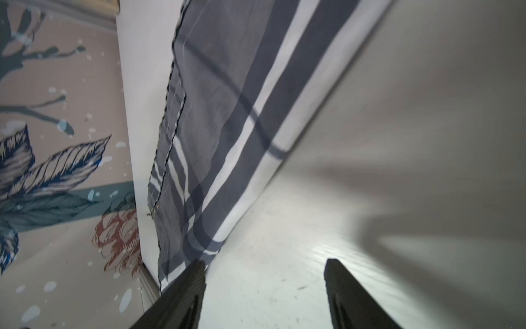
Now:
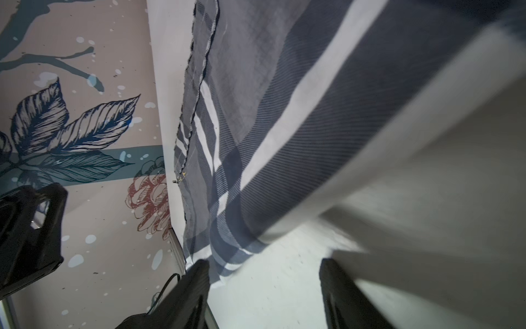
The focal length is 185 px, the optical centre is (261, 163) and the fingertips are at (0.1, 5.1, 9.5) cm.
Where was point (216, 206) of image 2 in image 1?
[187, 226]
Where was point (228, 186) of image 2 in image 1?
[195, 211]
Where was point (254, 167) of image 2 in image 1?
[209, 196]
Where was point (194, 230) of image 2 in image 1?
[168, 254]
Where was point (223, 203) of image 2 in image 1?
[191, 222]
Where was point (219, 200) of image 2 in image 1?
[188, 221]
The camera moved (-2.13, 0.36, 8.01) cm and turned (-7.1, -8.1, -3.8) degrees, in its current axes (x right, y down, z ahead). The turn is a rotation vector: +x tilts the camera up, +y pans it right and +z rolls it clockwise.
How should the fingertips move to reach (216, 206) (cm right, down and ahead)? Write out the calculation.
Match in image 1: (187, 226)
Lens distortion: small
With the camera's turn undone = (187, 226) rotated by (7.1, 8.1, 3.8) degrees = (215, 195)
Shift in y = 195 - 206 = -11 px
Pixels from centre = 195 - 163 = 32 px
Depth = (focal length × move down - pixels from centre × move ahead) / shift = (185 × 0.36 - 32 × 8.01) / (-11) = (66.6 - 256.32) / (-11) = -189.72 / (-11) = 17.2 cm
Right of the camera ≈ -4.2 cm
Down from the camera ≈ 3.7 cm
From the fingertips = (right, down, depth) - fingertips = (-4.2, 3.7, 17.2) - (0.1, 5.1, 9.5) = (-4.3, -1.4, 7.7) cm
Between the fingers? no
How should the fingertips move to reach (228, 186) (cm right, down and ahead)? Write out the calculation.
Match in image 1: (195, 211)
Lens distortion: small
With the camera's turn undone = (195, 211) rotated by (7.1, 8.1, 3.8) degrees = (222, 182)
Shift in x = 222 - 228 = -6 px, too small to triangulate
Estimated depth ≈ 14.9 cm
Right of the camera ≈ -2.6 cm
Down from the camera ≈ 1.7 cm
From the fingertips = (right, down, depth) - fingertips = (-2.6, 1.7, 14.9) - (0.1, 5.1, 9.5) = (-2.7, -3.4, 5.4) cm
Between the fingers? no
